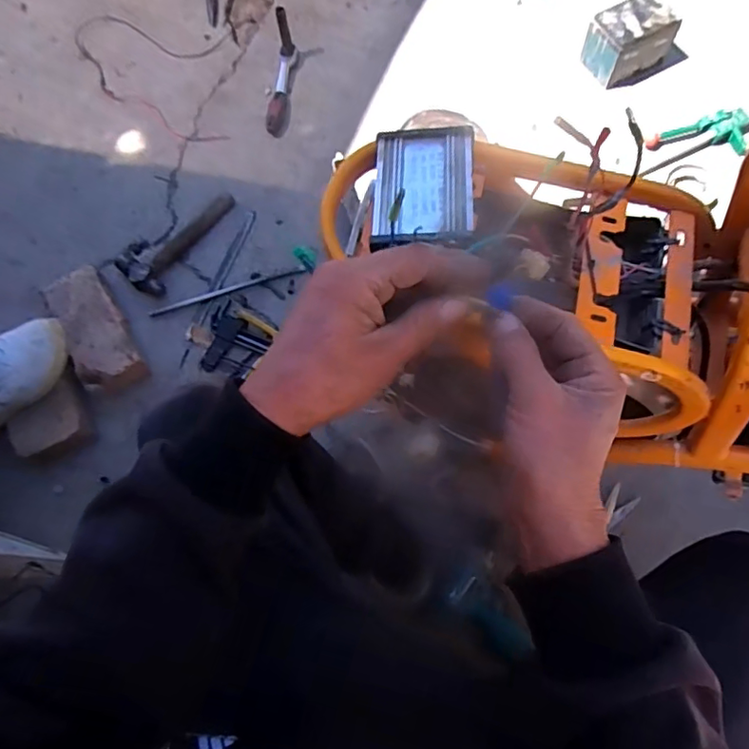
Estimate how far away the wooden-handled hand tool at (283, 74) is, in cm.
113.3
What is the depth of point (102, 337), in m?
0.954
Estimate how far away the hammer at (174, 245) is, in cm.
104.9
